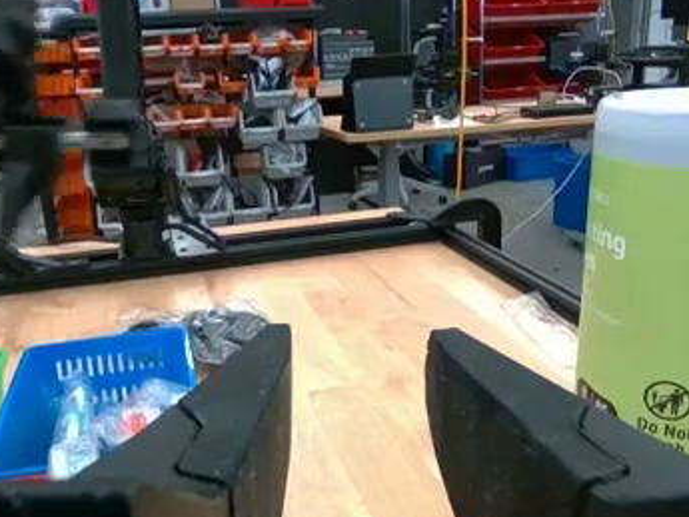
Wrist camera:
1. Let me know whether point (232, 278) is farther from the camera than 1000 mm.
No.
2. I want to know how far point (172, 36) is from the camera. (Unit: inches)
83.5 in.
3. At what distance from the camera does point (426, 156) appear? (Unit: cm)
364.3 cm.
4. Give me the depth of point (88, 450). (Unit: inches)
12.7 in.
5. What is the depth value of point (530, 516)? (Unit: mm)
72 mm.
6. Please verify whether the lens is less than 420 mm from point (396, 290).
No.
